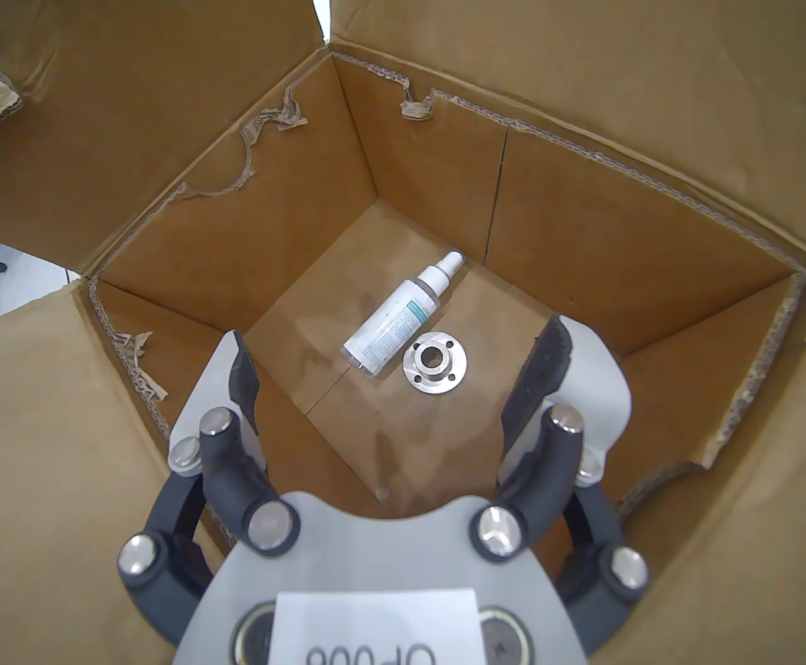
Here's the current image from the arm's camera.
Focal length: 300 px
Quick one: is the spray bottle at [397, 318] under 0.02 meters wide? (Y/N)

N

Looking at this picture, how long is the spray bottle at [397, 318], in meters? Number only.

0.139

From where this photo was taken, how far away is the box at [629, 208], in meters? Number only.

0.139

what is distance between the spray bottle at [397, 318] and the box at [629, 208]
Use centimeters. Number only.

17.2

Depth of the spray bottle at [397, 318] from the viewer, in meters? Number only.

0.259

